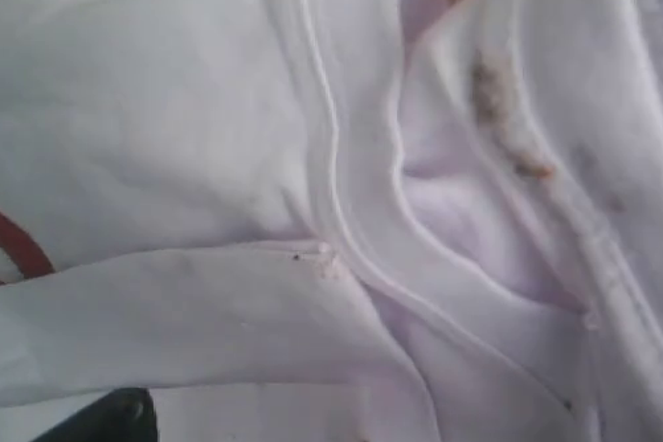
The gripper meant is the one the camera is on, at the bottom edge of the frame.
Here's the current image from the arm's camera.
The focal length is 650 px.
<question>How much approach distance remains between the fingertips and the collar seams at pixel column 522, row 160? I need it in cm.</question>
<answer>0.5 cm.</answer>
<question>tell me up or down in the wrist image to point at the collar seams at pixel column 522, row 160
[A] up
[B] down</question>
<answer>[A] up</answer>
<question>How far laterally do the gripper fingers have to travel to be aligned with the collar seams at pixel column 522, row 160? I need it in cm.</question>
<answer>Right: 1.6 cm.</answer>
